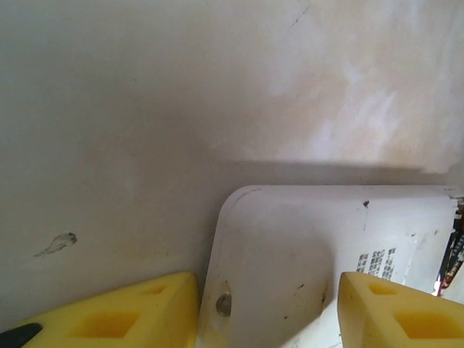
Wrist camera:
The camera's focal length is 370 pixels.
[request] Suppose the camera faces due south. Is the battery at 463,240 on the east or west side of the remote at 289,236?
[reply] west
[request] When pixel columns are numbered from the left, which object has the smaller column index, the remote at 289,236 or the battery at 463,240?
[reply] the remote
